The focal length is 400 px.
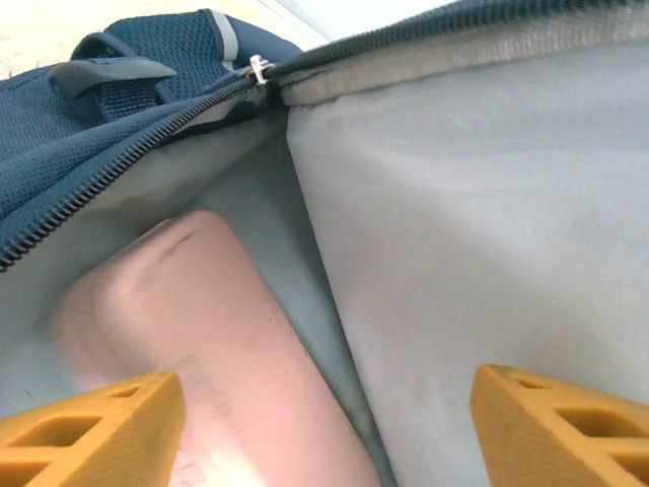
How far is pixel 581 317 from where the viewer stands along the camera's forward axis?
7.8cm

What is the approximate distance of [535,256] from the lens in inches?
3.25

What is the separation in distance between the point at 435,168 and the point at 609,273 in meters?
0.04

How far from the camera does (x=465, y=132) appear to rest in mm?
93

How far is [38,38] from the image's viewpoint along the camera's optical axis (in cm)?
19.0

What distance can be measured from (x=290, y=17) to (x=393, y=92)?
0.29m

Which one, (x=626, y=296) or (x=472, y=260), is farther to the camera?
(x=472, y=260)

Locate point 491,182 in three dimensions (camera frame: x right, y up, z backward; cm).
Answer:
(3.9, 1.3, -8.9)

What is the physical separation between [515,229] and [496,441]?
1.75 inches

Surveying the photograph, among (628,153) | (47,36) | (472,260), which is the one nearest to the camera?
(628,153)

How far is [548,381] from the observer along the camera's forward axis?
0.08m

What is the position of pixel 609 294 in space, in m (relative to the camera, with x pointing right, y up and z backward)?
(0.055, -0.010, -0.074)

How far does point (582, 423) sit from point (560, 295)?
2.4 centimetres

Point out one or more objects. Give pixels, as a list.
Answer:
- zip teeth (112,177)

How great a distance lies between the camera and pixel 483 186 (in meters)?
0.09

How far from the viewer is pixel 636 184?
70 mm

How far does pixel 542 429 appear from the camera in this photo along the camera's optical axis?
0.210 ft

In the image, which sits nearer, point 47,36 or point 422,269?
point 422,269
